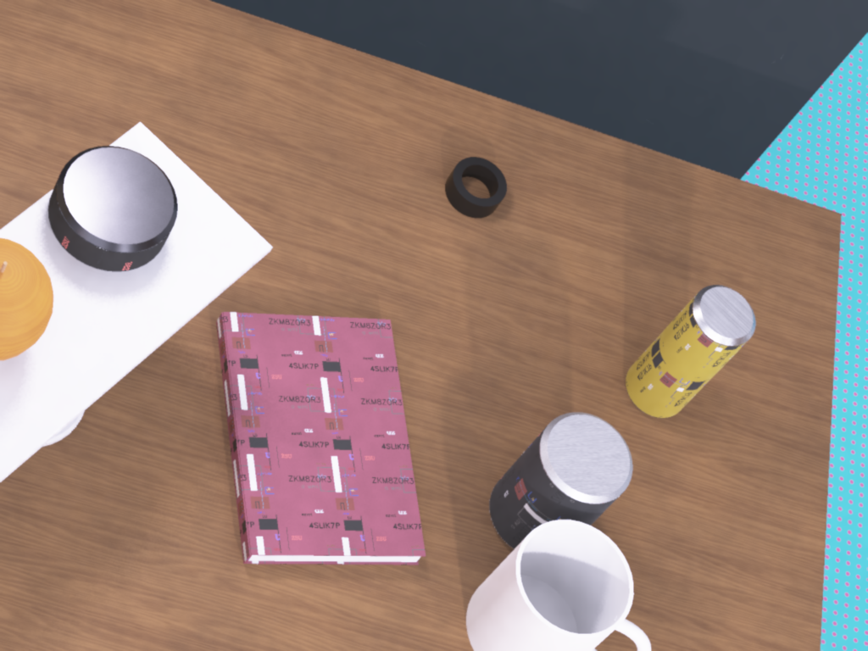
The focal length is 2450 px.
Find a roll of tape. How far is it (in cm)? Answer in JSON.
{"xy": [469, 200], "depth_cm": 198.3}
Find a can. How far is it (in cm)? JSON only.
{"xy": [113, 208], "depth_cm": 166.7}
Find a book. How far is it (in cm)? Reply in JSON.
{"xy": [318, 441], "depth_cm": 182.9}
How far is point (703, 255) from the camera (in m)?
2.068
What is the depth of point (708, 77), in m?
2.329
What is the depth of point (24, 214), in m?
1.681
